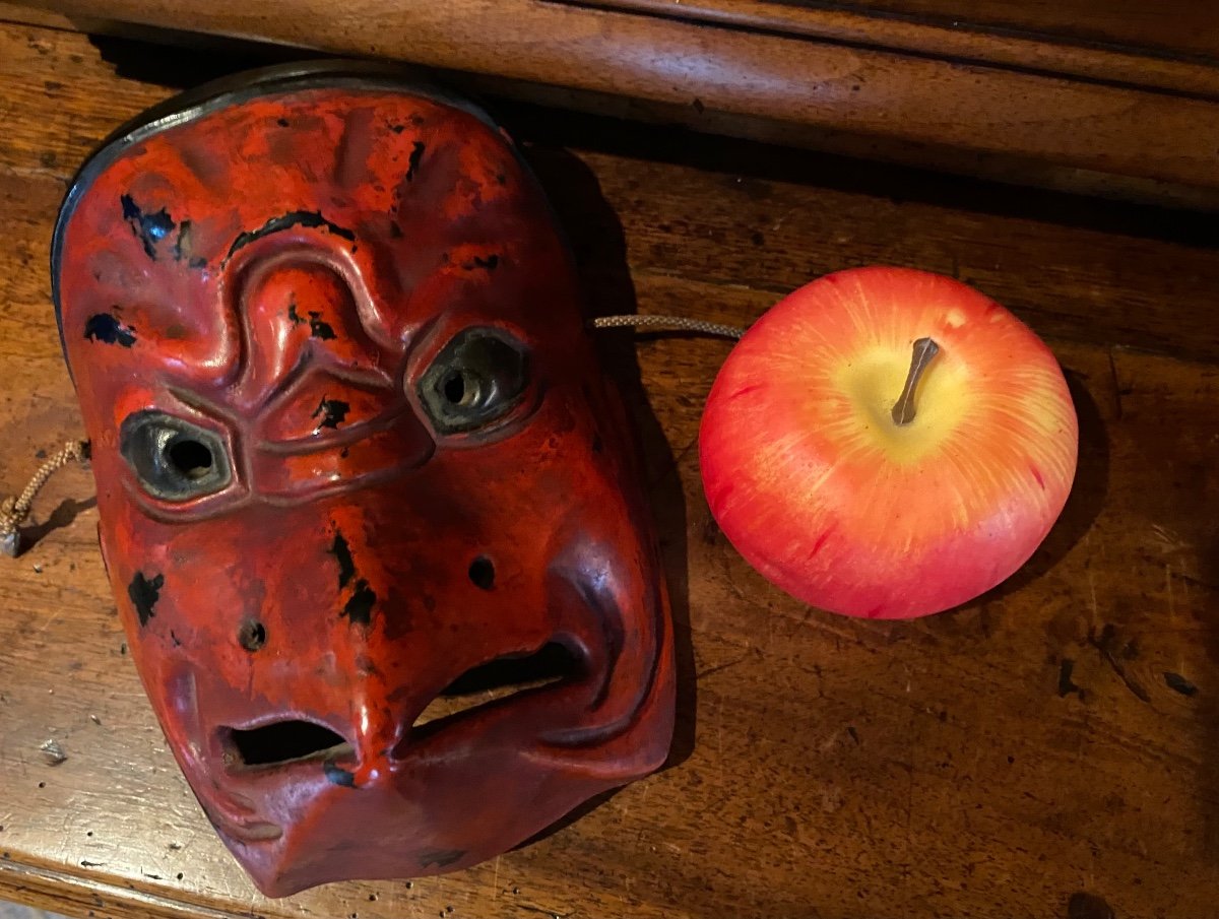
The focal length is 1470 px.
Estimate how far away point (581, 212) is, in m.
0.41
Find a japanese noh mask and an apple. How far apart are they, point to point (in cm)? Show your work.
Japanese noh mask: at (358, 474), depth ≈ 31.0 cm
Apple: at (889, 443), depth ≈ 32.9 cm
Offset in the image plane ≈ 11.6 cm
Depth offset = 32.9 - 31.0 = 1.9 cm
Distance = sqrt(offset in the image plane^2 + depth offset^2) = sqrt(11.6^2 + 1.9^2) = 11.8 cm
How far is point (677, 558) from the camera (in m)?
0.40
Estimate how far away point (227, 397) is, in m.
0.31
